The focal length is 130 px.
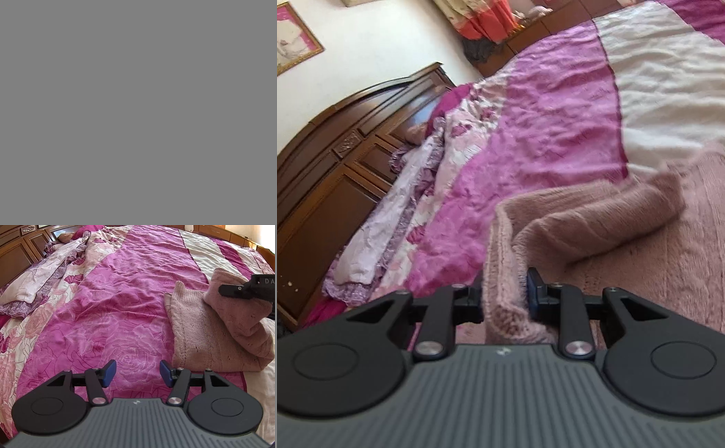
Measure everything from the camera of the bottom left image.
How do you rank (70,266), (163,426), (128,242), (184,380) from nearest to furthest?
(163,426), (184,380), (70,266), (128,242)

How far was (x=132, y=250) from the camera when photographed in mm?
602

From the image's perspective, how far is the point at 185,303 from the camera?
0.263 metres

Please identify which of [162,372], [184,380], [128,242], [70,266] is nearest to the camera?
[184,380]

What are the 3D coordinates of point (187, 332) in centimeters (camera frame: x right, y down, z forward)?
(8.0, -0.1, 19.8)

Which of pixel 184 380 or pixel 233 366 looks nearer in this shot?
pixel 184 380

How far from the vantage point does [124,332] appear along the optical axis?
24.0 cm

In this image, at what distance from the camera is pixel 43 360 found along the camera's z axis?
0.628ft

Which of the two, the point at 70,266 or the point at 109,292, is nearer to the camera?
the point at 109,292

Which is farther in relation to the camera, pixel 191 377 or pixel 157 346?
pixel 157 346

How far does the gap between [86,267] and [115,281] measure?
18.1cm

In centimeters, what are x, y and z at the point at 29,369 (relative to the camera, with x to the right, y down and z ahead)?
(-20.5, 7.0, 17.3)

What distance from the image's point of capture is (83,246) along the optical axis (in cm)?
61.5

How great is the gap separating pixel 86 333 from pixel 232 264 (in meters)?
0.844

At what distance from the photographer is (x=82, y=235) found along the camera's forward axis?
687mm

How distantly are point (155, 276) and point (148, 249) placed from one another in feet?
1.204

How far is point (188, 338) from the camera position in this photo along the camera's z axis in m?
0.189

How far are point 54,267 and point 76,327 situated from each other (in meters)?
0.426

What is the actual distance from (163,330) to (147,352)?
0.057 meters

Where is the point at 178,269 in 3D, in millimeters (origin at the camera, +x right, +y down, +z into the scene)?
(158, -245, 435)

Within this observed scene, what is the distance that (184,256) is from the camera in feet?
1.784

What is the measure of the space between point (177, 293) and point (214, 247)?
78.8 cm

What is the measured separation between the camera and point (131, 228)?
0.836 metres
